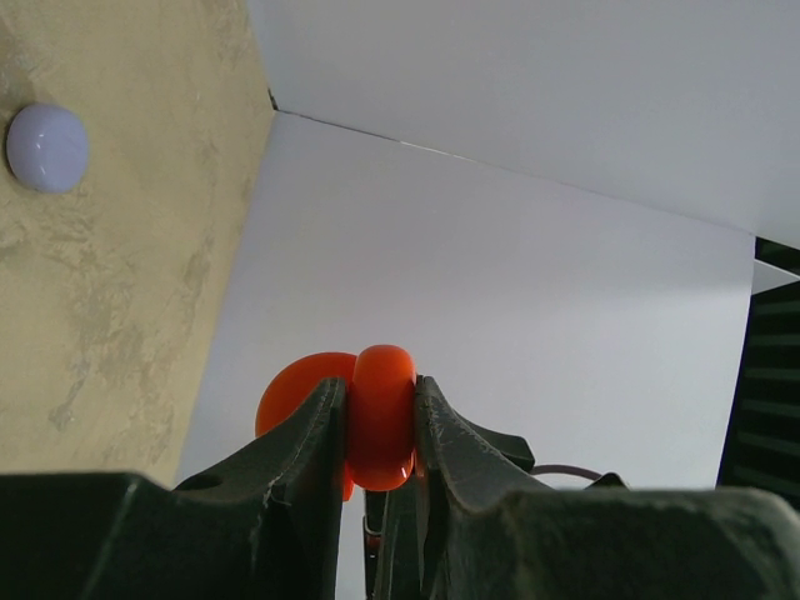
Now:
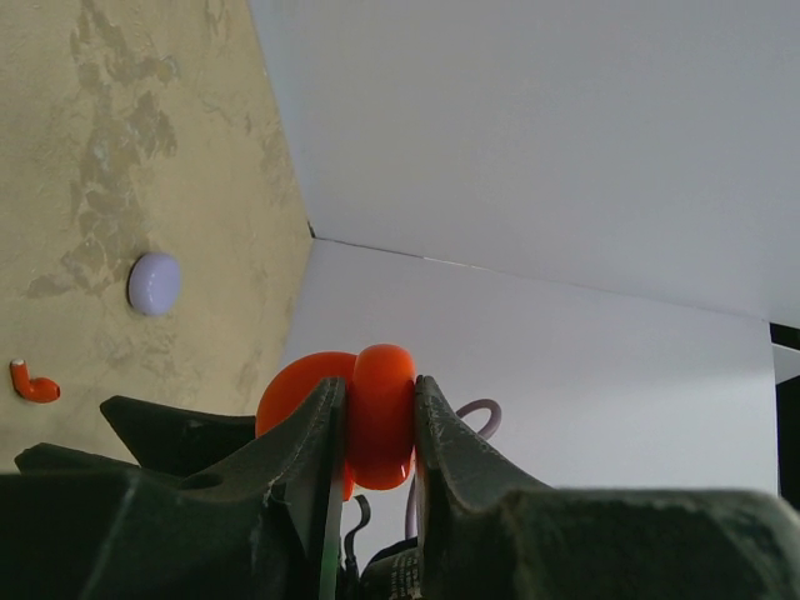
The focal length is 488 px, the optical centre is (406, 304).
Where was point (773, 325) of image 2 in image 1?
[759, 239]
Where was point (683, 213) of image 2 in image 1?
[701, 108]
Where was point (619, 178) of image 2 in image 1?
[640, 58]
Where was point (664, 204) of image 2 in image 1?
[683, 95]
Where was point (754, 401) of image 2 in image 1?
[726, 317]
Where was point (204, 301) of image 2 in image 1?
[132, 178]
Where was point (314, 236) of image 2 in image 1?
[276, 108]
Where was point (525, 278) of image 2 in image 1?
[512, 172]
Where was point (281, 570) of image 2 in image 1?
on the gripper
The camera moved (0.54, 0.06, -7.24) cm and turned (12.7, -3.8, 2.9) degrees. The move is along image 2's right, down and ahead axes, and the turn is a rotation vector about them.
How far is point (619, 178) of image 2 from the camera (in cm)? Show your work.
Same point in image 1: (640, 58)
Lens distortion: small
Corrected for the turn = (640, 58) rotated by (-12.7, 3.8, -2.9) degrees = (650, 165)
Shift in x = 650 - 619 = 31 px
Pixels from centre = 650 - 406 = 244 px
Depth = (focal length * move right - pixels from centre * move ahead) / shift = (488 * 0.54 - 244 * (-7.24)) / 31 = (263.52 - (-1766.56)) / 31 = 2030.08 / 31 = 65.5 cm
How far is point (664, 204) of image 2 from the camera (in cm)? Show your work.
Same point in image 1: (683, 95)
Lens distortion: small
Corrected for the turn = (683, 95) rotated by (-12.7, 3.8, -2.9) degrees = (698, 195)
Shift in x = 698 - 664 = 34 px
Pixels from centre = 698 - 406 = 292 px
Depth = (focal length * move right - pixels from centre * move ahead) / shift = (488 * 0.54 - 292 * (-7.24)) / 34 = (263.52 - (-2114.08)) / 34 = 2377.6 / 34 = 69.9 cm
